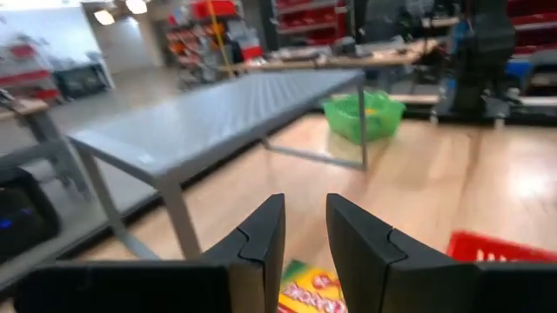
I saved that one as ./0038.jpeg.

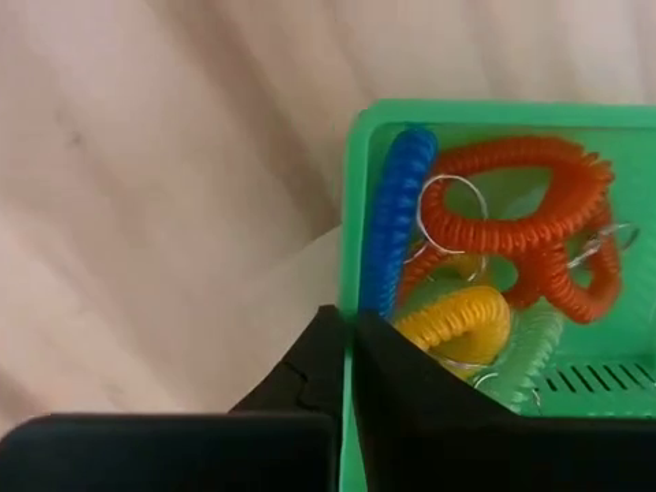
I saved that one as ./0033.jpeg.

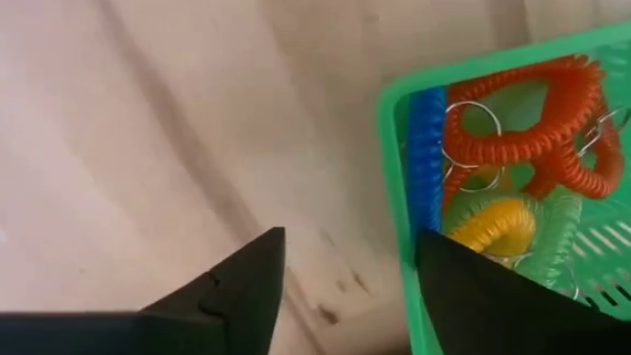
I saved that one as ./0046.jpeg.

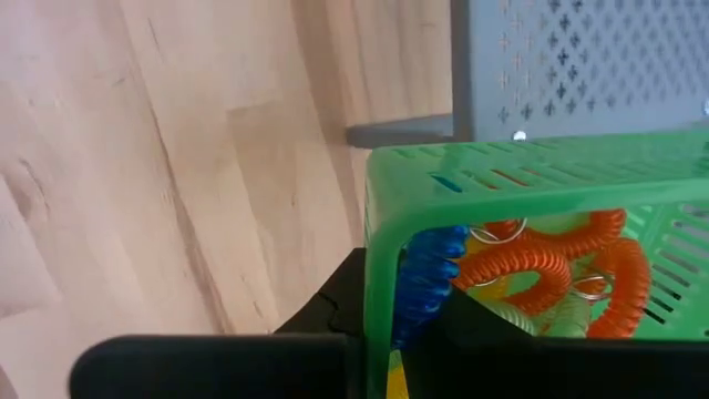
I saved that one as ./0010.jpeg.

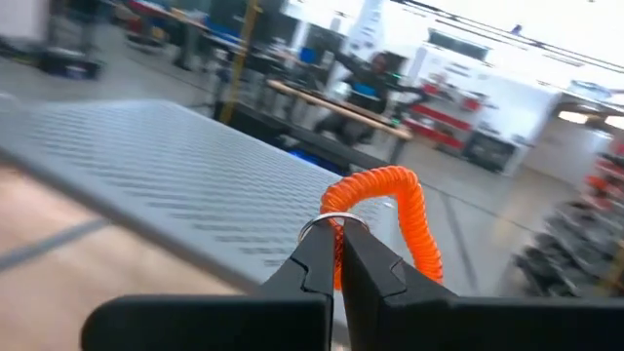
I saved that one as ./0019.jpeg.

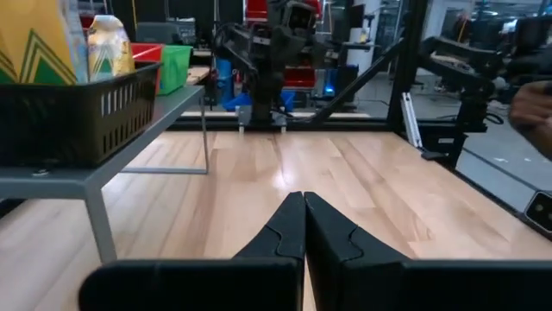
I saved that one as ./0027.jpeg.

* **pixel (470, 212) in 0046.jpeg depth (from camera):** 12.4 cm
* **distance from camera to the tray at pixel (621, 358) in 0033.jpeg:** 18.2 cm
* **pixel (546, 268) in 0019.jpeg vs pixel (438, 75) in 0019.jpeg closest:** pixel (546, 268) in 0019.jpeg
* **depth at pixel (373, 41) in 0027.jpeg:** 382.0 cm
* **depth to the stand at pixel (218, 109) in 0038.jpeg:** 32.8 cm
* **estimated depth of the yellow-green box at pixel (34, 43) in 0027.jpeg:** 15.4 cm
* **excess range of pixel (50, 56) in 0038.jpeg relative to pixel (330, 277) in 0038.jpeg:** 390.2 cm
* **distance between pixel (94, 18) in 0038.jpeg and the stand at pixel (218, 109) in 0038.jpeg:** 514.2 cm
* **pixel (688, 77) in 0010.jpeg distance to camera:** 22.4 cm
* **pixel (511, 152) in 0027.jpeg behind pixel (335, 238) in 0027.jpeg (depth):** 287.0 cm
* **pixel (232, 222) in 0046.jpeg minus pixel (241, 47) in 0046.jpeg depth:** 2.8 cm
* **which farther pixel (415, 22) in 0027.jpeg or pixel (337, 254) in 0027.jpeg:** pixel (415, 22) in 0027.jpeg
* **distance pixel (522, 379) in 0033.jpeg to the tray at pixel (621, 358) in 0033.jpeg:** 7.5 cm
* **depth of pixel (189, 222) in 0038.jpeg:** 21.8 cm
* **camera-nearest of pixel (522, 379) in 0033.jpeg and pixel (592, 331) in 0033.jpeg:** pixel (522, 379) in 0033.jpeg
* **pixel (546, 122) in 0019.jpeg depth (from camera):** 442.2 cm
